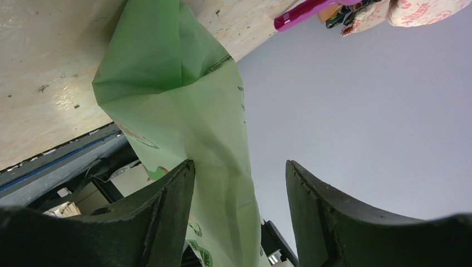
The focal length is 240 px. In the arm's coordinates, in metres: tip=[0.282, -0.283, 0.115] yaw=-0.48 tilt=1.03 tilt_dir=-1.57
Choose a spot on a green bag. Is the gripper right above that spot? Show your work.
Green bag: pixel (167, 83)
Where the gripper would land: (229, 151)
Offset right in the picture ≈ -0.006 m
Offset up in the picture ≈ -0.006 m (measured parallel to the ground, though from here the point appears above the landing spot)
Picture right, in the arm's axes = (cos(yaw), sin(yaw)) = (cos(-0.48), sin(-0.48)) = (0.887, -0.462)
Picture up, in the arm's axes = (-sin(yaw), cos(yaw)) = (0.462, 0.887)
Move = offset right × picture right + offset up × picture up = -0.006 × (0.887, -0.462) + (-0.006) × (0.462, 0.887) = (-0.008, -0.003) m
Goal = tip + move = (0.282, -0.283) + (-0.008, -0.003) = (0.274, -0.286) m
Distance to move = √((-0.008)² + (-0.003)²) = 0.009 m
Lined up (within 0.02 m)? 0.009 < 0.02, so yes
